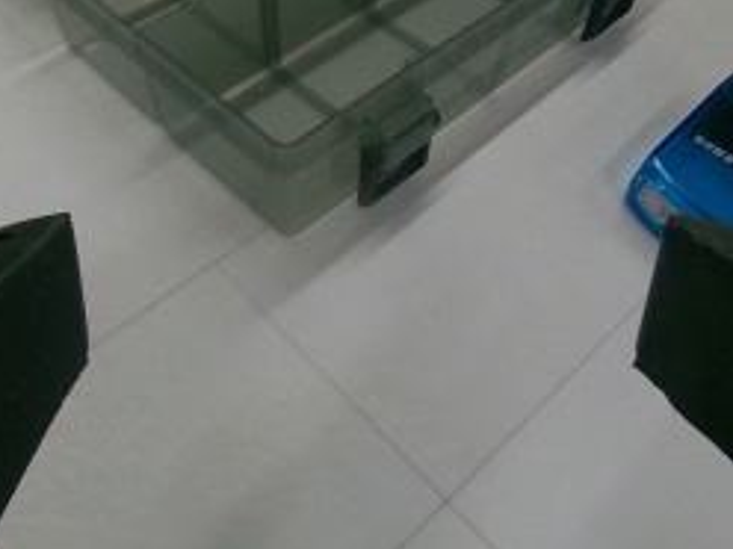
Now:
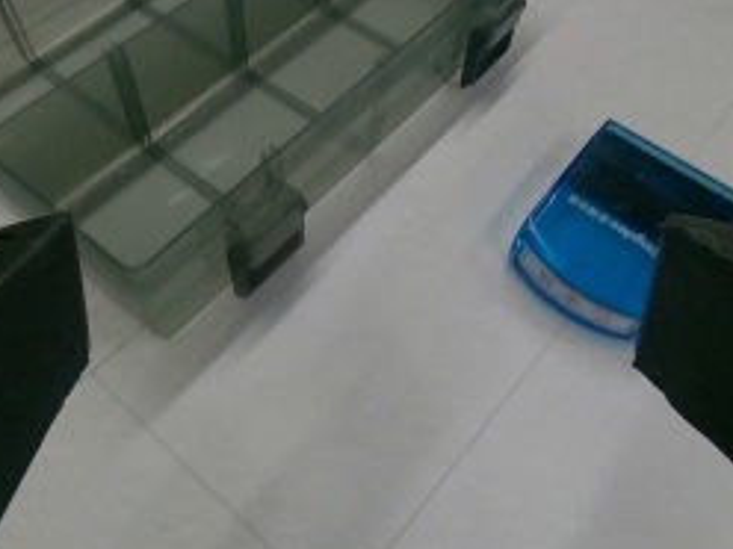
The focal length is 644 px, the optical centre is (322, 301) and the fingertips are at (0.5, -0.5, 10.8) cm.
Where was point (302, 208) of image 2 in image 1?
[434, 122]
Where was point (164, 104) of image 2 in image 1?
[291, 37]
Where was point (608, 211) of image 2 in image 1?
out of view
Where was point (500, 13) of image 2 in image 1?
out of view
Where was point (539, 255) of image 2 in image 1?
[662, 190]
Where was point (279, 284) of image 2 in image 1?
[398, 201]
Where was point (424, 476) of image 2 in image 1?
[535, 385]
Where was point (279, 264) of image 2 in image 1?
[402, 179]
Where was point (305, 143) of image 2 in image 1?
[431, 67]
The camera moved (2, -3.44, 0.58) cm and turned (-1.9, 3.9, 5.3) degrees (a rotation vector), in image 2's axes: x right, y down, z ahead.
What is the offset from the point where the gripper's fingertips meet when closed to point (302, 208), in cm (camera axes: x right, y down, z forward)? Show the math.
Same point in image 1: (434, 122)
Lens distortion: small
Without the rotation = (434, 122) rotated by (1.9, -3.9, -5.3) degrees = (372, 93)
Parallax in y = 93 - 208 = -115 px
Pixels from centre = 93 - 301 = -208 px
Depth = (focal length * move down - pixels from centre * move ahead) / parallax = (644 * (-3.44) - (-208) * 0.58) / (-115) = (-2215.36 - (-120.64)) / (-115) = -2094.72 / (-115) = 18.2 cm
Right of the camera = (x - centre x) * depth / focal length = (302 - 322) * 18.2 / 644 = -0.6 cm
Down from the camera = (y - centre y) * depth / focal length = (208 - 301) * 18.2 / 644 = -2.6 cm
From the fingertips = (right, down, depth) - fingertips = (-0.6, -2.6, 18.2) - (0.5, -0.5, 10.8) = (-1.1, -2.1, 7.4) cm
Is that point where the fingertips would close? no
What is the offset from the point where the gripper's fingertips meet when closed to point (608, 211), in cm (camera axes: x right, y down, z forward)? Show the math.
Same point in image 1: out of view, so can't triangulate
Estimated depth ≈ 19.0 cm
Right of the camera = (x - centre x) * depth / focal length = (608 - 322) * 19.0 / 644 = 8.4 cm
Down from the camera = (y - centre y) * depth / focal length = (211 - 301) * 19.0 / 644 = -2.7 cm
From the fingertips = (right, down, depth) - fingertips = (8.4, -2.7, 19.0) - (0.5, -0.5, 10.8) = (7.9, -2.2, 8.2) cm
Is that point where the fingertips would close? no
